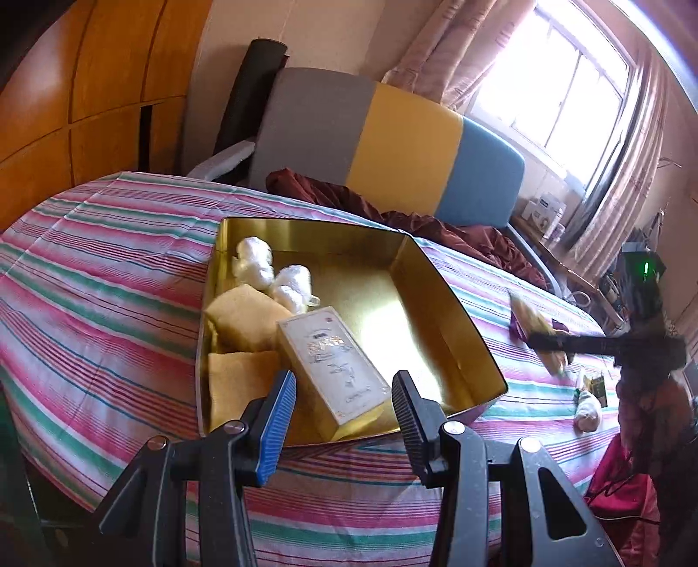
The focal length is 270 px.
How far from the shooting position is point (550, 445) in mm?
239

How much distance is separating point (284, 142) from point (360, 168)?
0.30 metres

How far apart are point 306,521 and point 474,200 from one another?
45.48 inches

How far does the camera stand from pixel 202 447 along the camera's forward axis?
2.49 inches

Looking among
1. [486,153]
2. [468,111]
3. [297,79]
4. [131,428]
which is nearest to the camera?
[131,428]

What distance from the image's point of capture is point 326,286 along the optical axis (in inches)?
13.15

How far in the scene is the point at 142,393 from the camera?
0.17 metres

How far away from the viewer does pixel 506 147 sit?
2.818ft

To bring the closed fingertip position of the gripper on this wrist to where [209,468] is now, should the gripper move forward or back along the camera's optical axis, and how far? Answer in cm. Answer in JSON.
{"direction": "back", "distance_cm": 7.5}

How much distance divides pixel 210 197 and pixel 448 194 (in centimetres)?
87.9

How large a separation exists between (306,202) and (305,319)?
1.213ft

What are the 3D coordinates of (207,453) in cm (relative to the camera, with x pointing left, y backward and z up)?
(3.9, -6.2, -4.3)

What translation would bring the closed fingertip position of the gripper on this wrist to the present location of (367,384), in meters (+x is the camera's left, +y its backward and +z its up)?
(-0.017, -0.052, -0.022)

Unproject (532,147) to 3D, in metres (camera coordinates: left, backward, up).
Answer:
(-1.078, -1.053, 0.900)

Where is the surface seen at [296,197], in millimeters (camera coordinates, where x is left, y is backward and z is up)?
(99, -527, 225)

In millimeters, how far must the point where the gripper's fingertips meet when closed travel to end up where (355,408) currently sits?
50

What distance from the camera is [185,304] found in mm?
256

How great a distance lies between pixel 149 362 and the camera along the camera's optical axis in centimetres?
19.7

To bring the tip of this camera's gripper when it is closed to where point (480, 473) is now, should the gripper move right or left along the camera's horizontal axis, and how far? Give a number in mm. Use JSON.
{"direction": "right", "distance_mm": 37}

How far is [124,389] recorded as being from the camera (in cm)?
16.9

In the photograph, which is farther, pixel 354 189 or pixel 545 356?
pixel 354 189

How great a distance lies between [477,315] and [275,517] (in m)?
0.39

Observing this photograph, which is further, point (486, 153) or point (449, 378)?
point (486, 153)

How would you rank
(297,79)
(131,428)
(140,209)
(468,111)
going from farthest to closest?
(468,111) > (297,79) > (140,209) > (131,428)

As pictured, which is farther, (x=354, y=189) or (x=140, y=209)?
(x=354, y=189)

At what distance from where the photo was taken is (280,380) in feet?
0.34

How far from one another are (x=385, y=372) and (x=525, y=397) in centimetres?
21.6
